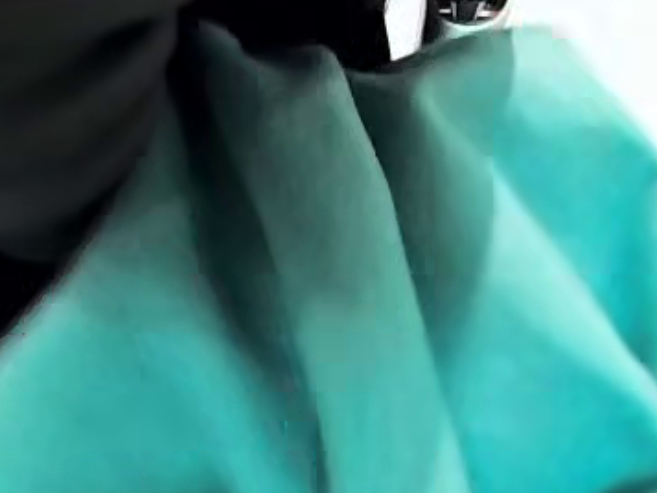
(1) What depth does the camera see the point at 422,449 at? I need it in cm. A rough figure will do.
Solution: 6 centimeters.
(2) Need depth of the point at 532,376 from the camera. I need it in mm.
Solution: 70 millimeters.
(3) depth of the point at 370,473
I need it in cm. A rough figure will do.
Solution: 6 centimeters.
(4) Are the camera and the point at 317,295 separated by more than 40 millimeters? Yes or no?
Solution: Yes.
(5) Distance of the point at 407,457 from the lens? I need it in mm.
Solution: 59 millimeters.
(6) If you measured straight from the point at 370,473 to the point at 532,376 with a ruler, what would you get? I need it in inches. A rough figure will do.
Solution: 1 inch.
